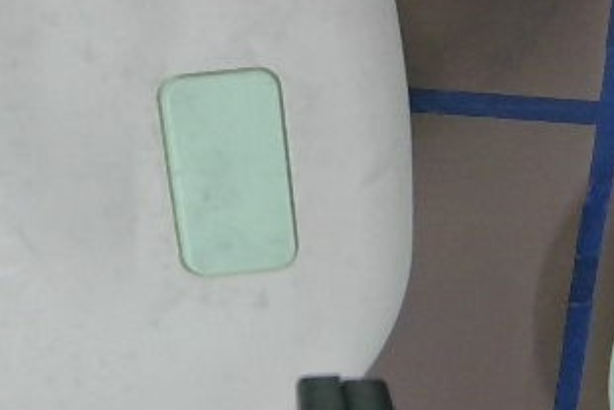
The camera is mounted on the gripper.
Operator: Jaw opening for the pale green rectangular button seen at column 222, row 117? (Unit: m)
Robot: 0.025 metres.
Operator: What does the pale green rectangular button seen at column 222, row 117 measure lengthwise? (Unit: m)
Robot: 0.044 metres.
